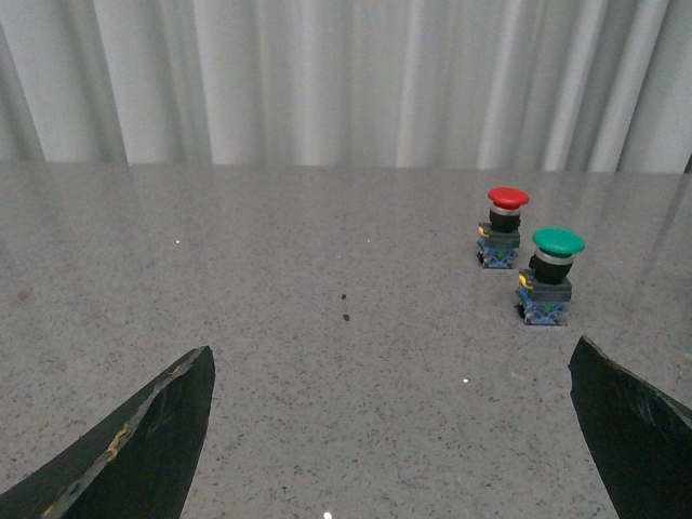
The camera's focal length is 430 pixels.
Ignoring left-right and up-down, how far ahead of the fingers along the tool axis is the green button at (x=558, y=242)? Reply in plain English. 21.3 centimetres or so.
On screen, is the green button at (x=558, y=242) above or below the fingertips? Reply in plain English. The green button at (x=558, y=242) appears above the fingertips in the photo.
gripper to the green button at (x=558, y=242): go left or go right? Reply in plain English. That's right.
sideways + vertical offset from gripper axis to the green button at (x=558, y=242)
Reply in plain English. You'd move 15.3 centimetres right and 7.9 centimetres down.
